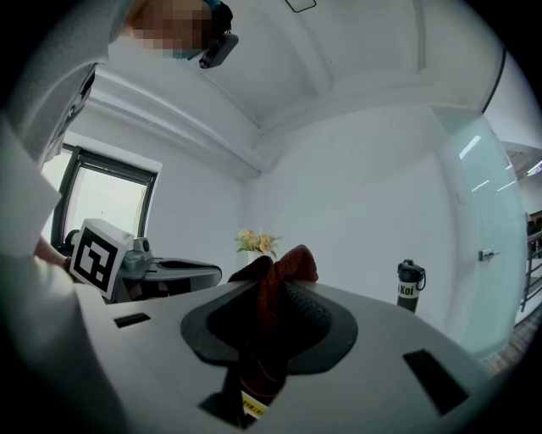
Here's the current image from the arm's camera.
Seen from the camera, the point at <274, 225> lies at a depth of 133 centimeters.
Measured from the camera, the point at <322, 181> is 111 centimeters away.
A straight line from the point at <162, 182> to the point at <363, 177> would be 175 centimeters long.
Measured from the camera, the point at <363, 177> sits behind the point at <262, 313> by 80 centimeters.
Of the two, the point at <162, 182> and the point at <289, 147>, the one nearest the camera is the point at <162, 182>.
